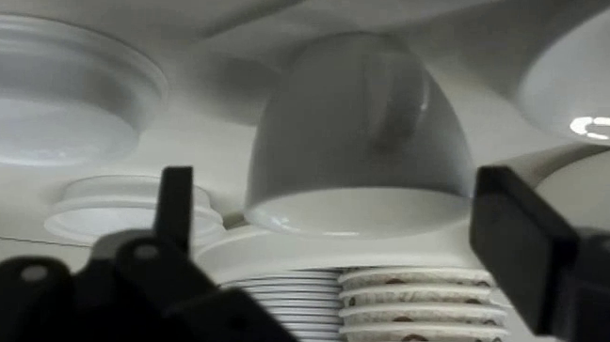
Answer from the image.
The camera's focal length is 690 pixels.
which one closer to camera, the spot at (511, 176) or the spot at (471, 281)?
The spot at (511, 176).
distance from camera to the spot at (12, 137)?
8.5 in.
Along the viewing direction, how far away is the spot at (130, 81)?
8.0 in.
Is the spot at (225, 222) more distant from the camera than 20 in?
No.
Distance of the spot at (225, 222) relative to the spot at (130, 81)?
7.8 in.
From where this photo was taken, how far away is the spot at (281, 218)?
7.7 in.
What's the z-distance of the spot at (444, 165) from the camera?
6.9 in.
